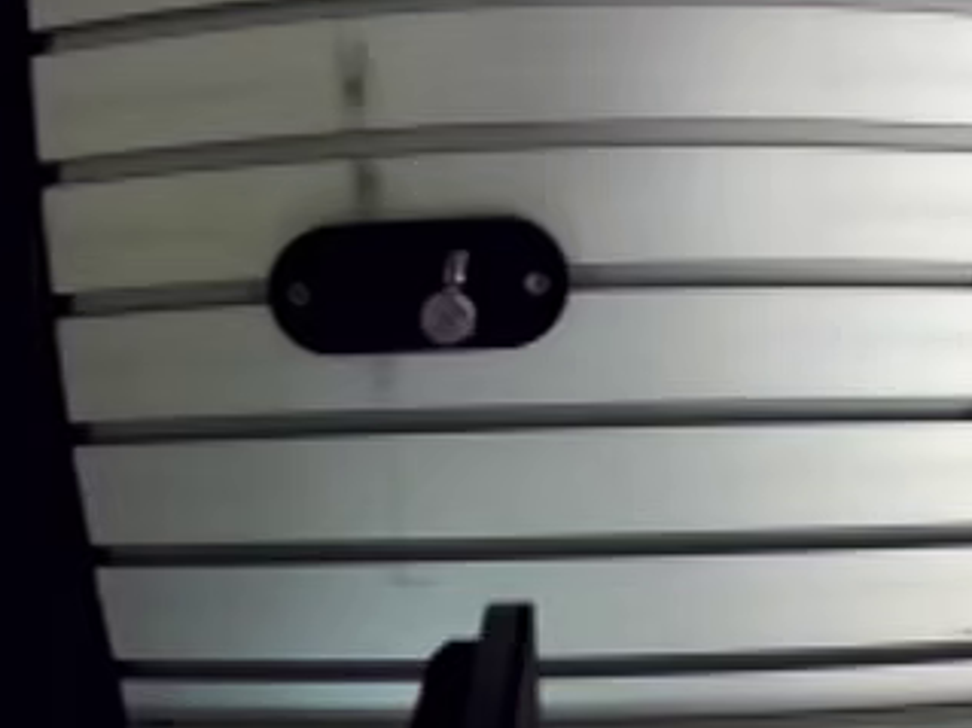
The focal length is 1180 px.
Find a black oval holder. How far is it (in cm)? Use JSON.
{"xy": [443, 284], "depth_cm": 39.0}
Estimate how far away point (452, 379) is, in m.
0.412
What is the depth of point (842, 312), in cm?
40.9
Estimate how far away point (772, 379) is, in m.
0.416
